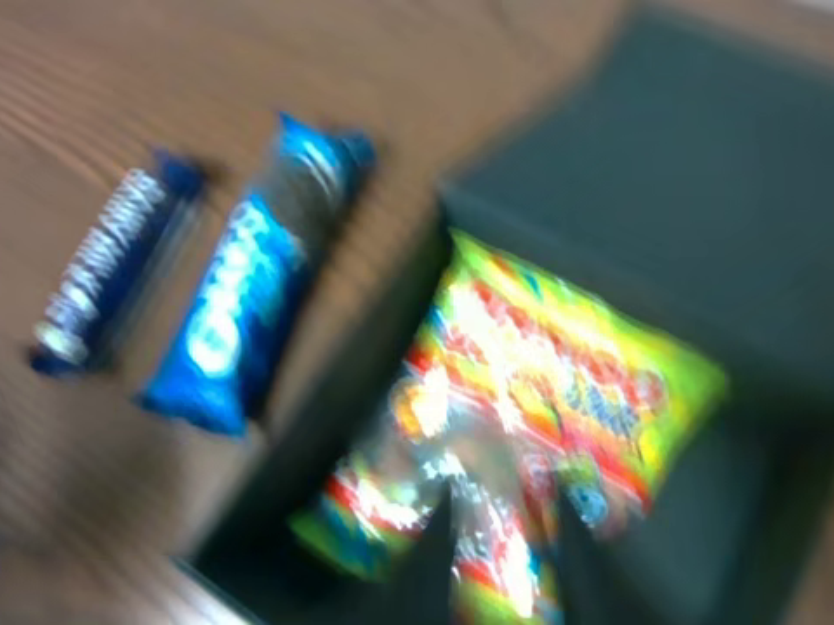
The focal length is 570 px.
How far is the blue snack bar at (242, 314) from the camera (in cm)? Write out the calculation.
Real span ≈ 16.9 cm
Edge pixels: (190, 421), (333, 133)
Span in pixels = sqrt((333 - 190)^2 + (421 - 133)^2) = 322 px
Depth = focal length * real span / span in pixels = 570 * 16.9 / 322 = 29.9 cm
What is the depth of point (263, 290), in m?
0.289
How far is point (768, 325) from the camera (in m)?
0.225
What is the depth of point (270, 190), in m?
0.302
